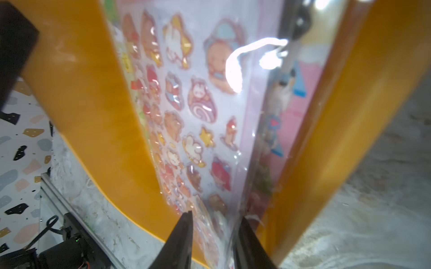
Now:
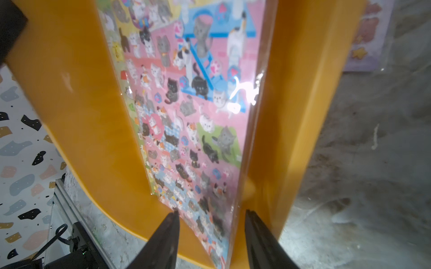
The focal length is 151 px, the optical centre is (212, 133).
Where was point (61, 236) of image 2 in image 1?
[53, 227]
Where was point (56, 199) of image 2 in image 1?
[43, 193]
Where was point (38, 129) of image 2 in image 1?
[15, 123]
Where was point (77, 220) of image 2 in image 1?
[68, 211]
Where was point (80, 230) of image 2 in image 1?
[71, 220]
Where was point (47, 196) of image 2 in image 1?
[33, 191]
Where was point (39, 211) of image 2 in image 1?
[26, 205]
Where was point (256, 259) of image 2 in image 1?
on the gripper
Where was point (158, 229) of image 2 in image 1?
on the gripper
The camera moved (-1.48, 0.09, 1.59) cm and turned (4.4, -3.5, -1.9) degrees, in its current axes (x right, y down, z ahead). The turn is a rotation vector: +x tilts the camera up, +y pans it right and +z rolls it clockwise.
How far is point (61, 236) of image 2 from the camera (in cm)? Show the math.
Match in image 1: (53, 227)
Lens distortion: small, but non-square pixels can throw off triangulation
Estimated depth ≈ 36.7 cm
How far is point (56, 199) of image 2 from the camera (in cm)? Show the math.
Match in image 1: (43, 193)
Lens distortion: small
Without the rotation = (43, 193) rotated by (-4.4, 3.5, 1.9) degrees = (56, 197)
Parallax in y = 197 - 199 = -2 px, too small to triangulate
Estimated depth ≈ 49.1 cm
